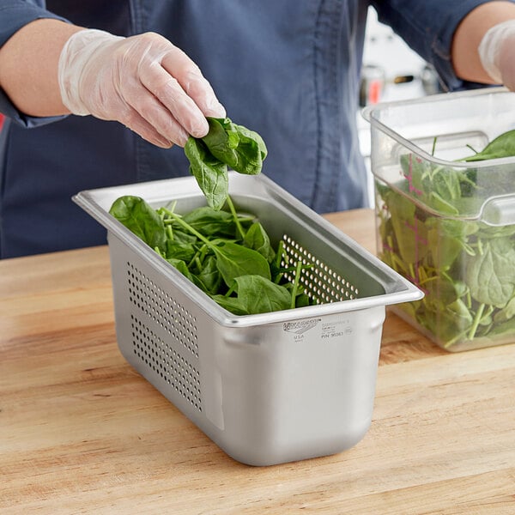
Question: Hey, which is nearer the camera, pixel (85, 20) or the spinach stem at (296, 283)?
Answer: The spinach stem at (296, 283).

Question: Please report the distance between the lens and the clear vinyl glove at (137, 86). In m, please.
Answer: 1.33 meters.

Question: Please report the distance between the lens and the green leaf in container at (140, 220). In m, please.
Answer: 1.43 meters.

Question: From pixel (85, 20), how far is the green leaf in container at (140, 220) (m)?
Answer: 0.36 meters.

